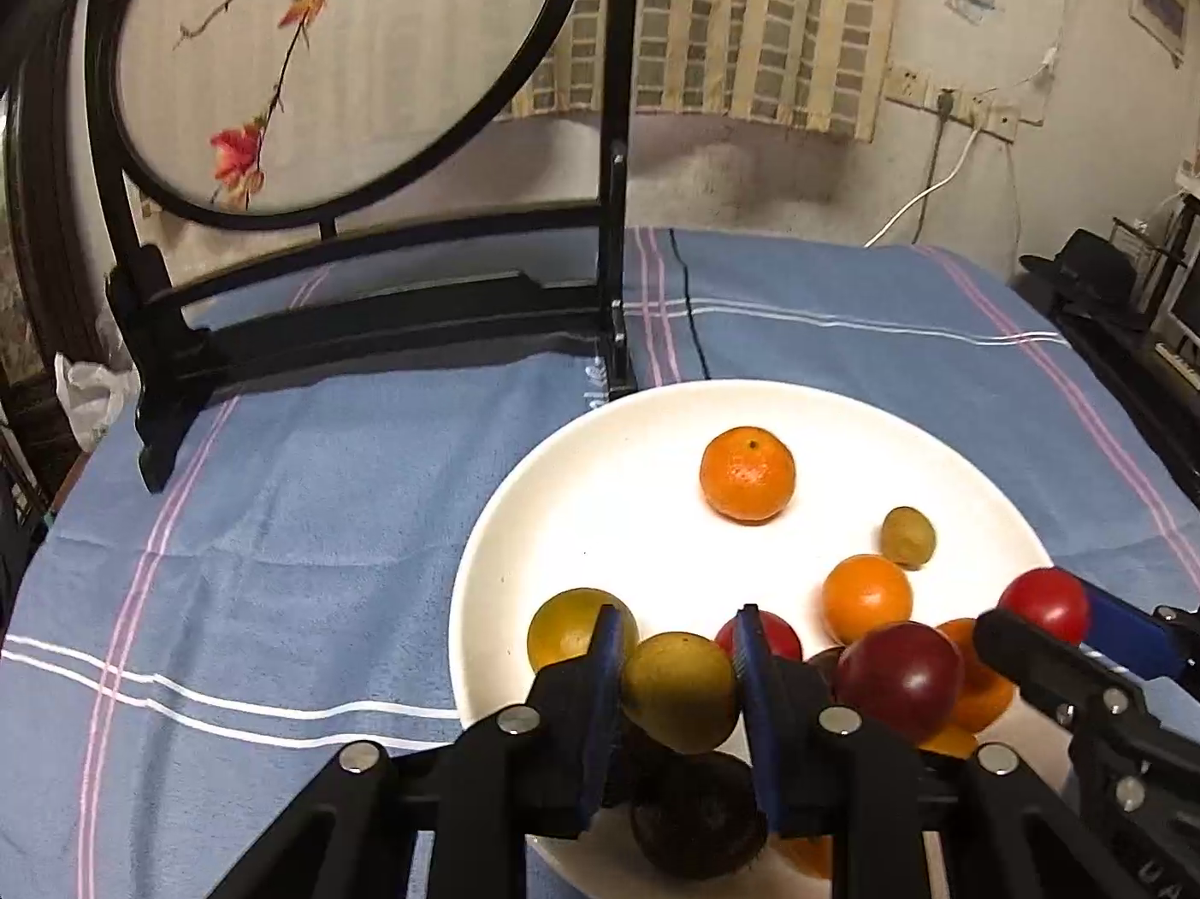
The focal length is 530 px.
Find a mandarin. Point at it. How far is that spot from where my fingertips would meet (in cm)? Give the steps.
Where the fingertips would meet: at (676, 629), depth ≈ 13.1 cm
Mandarin: at (747, 478), depth ≈ 22.5 cm
Forward = object depth − fingertip depth = 22.5 − 13.1 = 9.4 cm
Right of the fingertips ≈ 3.0 cm
Down from the fingertips ≈ -4.1 cm
Distance = √(forward² + right² + down²) = √(9.4² + 3.0² + (-4.1)²) = 10.7 cm
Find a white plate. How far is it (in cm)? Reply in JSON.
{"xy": [600, 461], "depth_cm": 23.7}
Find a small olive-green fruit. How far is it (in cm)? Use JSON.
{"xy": [909, 537], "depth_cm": 21.7}
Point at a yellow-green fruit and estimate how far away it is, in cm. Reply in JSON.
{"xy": [681, 691], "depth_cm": 10.6}
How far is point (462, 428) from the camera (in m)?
0.281
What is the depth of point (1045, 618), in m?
0.116
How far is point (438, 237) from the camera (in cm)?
24.7
